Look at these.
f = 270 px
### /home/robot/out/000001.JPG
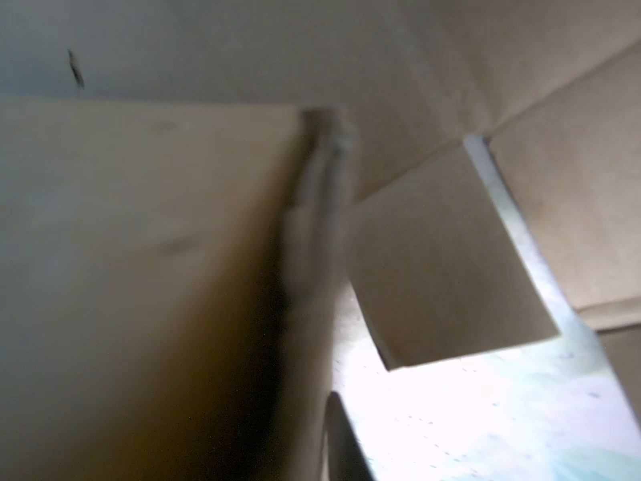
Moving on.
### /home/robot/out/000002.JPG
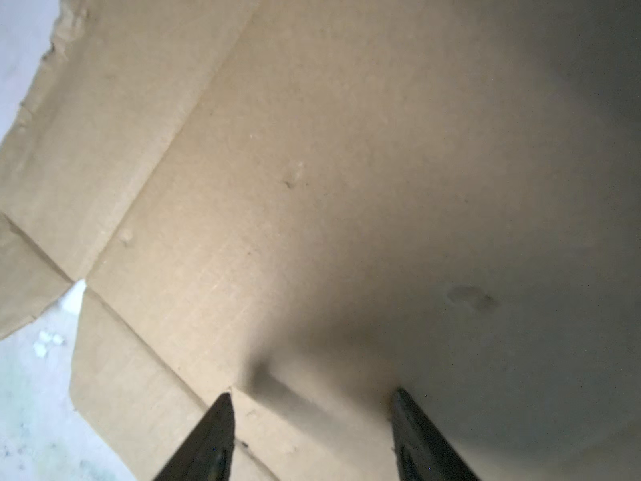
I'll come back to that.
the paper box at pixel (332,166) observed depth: 8.7 centimeters
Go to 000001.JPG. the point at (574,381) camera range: 8.9 centimeters
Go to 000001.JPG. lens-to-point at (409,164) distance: 7.9 centimeters
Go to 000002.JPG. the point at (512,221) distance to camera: 8.3 centimeters
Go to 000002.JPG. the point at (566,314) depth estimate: 8.5 centimeters
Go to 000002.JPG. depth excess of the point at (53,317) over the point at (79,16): 2.4 centimeters
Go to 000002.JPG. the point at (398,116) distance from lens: 8.2 centimeters
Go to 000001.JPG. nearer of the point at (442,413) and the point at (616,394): the point at (616,394)
